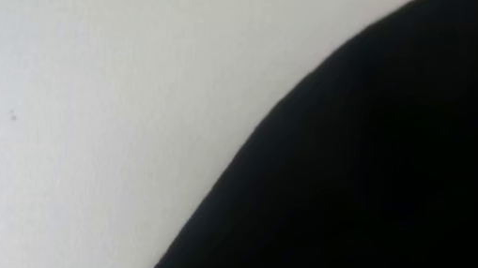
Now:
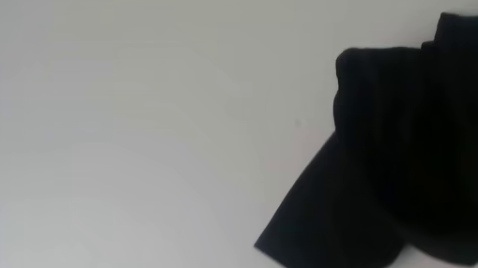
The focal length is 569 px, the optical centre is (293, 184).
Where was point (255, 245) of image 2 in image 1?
out of view
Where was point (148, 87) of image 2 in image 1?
out of view
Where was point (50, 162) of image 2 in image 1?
out of view
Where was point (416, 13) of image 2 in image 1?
out of view
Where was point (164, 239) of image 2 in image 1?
out of view
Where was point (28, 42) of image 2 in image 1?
out of view
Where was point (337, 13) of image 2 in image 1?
out of view
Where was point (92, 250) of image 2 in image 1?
out of view
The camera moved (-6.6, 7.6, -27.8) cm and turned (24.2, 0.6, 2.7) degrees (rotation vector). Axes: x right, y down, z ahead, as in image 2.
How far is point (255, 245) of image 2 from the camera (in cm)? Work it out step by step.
Same point in image 1: out of view, so can't triangulate
Depth ≈ 39.2 cm
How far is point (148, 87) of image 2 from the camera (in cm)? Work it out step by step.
Same point in image 1: out of view, so can't triangulate
Depth ≈ 40.4 cm
